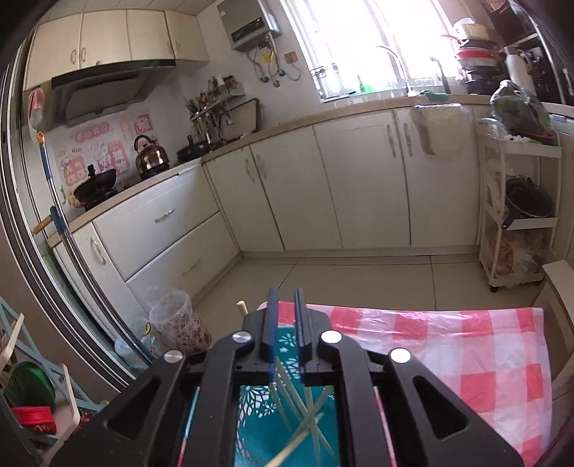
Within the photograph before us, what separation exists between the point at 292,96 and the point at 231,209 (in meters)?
0.917

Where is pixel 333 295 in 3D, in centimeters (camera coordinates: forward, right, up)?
(101.3, 22.0, -26.3)

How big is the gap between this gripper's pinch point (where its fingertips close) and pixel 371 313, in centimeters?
25.9

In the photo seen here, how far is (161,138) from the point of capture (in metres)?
1.492

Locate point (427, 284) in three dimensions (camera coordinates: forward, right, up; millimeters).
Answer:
(846, 638, -199)

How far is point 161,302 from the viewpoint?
0.906 meters

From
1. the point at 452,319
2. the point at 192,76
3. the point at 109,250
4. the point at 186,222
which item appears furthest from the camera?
the point at 192,76

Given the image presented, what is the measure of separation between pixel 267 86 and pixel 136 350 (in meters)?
1.758

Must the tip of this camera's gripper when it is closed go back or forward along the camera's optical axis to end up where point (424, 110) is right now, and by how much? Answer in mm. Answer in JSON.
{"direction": "forward", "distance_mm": 432}

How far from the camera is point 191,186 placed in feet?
3.961

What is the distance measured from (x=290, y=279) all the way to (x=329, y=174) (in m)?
0.605

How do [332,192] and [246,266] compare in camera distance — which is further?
[246,266]

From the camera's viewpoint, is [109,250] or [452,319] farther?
[109,250]

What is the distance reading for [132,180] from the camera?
130.2 cm

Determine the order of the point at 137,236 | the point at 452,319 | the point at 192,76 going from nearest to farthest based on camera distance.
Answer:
1. the point at 452,319
2. the point at 137,236
3. the point at 192,76

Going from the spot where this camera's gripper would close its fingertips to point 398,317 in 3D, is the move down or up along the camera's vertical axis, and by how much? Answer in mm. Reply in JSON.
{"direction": "down", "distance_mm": 85}

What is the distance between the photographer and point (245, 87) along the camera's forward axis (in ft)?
4.606

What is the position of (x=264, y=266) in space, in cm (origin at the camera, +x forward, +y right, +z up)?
(141.5, -14.3, -16.6)

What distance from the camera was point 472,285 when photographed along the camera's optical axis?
28.24 inches

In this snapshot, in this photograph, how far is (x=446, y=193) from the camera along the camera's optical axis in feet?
2.542

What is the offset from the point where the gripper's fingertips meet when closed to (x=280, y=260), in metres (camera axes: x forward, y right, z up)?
(1.290, -0.045, -0.095)

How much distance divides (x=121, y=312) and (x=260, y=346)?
3.596 ft

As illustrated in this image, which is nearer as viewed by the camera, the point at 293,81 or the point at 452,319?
the point at 452,319

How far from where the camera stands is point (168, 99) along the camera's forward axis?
1.465 meters

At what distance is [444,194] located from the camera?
0.783 m

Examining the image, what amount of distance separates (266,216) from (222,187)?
1.144 ft

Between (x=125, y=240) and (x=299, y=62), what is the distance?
5.059 feet
